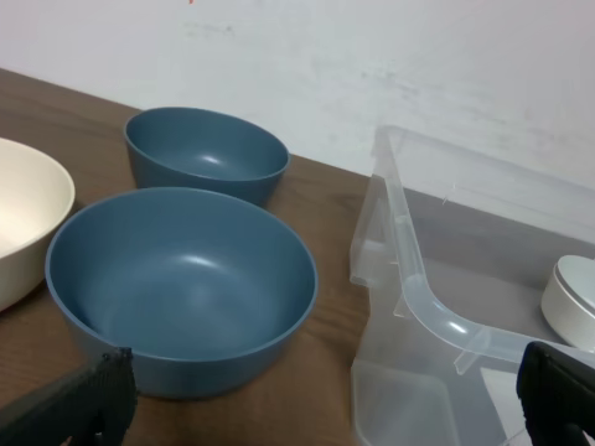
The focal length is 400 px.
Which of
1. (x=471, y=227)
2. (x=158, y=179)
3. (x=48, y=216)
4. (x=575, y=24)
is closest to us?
(x=48, y=216)

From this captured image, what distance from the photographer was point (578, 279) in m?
0.388

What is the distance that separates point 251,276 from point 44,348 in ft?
0.481

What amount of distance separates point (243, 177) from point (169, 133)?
0.317ft

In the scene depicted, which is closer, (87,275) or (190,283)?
(87,275)

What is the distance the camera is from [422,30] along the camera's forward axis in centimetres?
50.2

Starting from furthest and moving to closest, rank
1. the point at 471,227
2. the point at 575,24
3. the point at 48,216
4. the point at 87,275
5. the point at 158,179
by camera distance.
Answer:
1. the point at 575,24
2. the point at 471,227
3. the point at 158,179
4. the point at 48,216
5. the point at 87,275

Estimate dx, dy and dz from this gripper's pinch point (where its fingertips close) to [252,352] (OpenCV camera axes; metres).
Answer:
(-0.028, 0.036, 0.124)

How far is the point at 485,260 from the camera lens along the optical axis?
0.449m

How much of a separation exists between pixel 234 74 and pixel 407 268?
0.447 metres

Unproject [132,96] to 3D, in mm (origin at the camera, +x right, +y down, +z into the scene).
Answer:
(-238, -183, 591)

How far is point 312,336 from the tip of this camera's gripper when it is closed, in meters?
0.234

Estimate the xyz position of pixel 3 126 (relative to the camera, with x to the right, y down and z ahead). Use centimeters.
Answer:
(-32.6, -10.7, 46.0)

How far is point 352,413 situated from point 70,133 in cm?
44.2

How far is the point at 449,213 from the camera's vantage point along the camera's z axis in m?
0.422

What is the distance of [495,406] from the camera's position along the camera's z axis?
180 mm

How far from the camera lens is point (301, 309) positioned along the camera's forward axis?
0.863 feet

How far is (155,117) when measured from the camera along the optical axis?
441mm

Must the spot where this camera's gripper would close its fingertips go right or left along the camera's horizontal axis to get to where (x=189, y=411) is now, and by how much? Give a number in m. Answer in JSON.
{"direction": "left", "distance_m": 0.070}

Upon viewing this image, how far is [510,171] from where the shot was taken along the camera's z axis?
0.385 m

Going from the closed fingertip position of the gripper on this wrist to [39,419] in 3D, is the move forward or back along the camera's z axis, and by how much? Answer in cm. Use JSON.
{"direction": "back", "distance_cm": 2.8}

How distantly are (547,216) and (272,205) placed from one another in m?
0.302

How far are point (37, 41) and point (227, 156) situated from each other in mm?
328

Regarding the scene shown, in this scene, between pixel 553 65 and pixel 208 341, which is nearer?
pixel 208 341

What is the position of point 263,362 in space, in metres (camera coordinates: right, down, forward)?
(-0.020, 0.083, 0.240)

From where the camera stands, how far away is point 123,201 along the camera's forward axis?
1.006 feet
